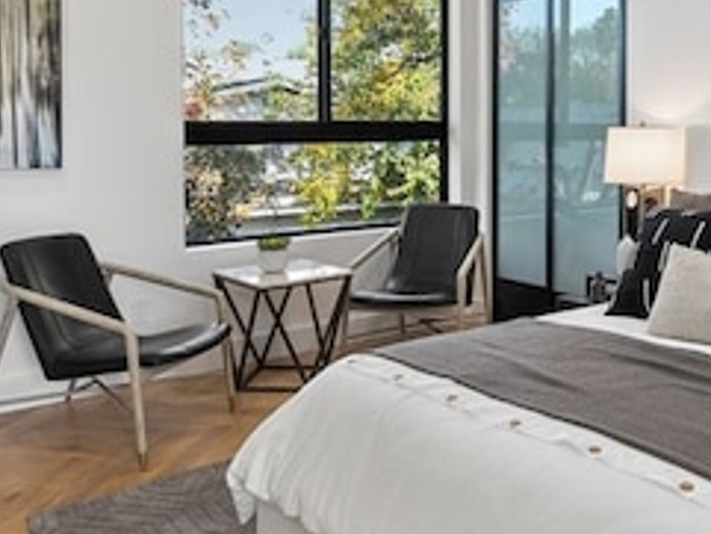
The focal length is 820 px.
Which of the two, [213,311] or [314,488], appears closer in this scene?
[314,488]

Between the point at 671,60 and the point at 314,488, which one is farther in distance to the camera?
the point at 671,60

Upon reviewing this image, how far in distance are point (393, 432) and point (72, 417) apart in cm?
242

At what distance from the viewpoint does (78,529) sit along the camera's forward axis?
305 centimetres

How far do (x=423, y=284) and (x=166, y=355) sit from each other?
1618 mm

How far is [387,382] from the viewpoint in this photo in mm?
2373

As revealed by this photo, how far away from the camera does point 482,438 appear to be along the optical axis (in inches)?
77.4

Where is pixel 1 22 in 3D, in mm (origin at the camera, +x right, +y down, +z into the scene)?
(-1589, -1152, 3960)

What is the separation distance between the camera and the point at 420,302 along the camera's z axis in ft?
14.8

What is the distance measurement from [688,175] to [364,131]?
216 centimetres

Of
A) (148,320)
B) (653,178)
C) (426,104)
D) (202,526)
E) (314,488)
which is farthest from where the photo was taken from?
(426,104)

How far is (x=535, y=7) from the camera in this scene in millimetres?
4898

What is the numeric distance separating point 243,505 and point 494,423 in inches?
39.1

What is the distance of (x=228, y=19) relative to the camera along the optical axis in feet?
15.4

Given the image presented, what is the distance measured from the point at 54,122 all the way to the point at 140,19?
0.67 metres

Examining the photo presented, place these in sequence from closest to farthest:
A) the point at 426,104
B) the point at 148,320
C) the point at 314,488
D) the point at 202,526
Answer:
the point at 314,488 → the point at 202,526 → the point at 148,320 → the point at 426,104

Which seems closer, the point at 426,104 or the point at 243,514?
the point at 243,514

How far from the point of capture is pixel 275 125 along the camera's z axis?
4.88 m

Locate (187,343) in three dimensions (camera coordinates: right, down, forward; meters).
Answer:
(-0.69, 0.30, 3.81)

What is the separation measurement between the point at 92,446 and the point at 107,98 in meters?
1.66

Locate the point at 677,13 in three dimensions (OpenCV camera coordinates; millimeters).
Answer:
(1651, -1296, 3861)

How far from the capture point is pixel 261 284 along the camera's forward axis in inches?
161

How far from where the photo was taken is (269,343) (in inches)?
186
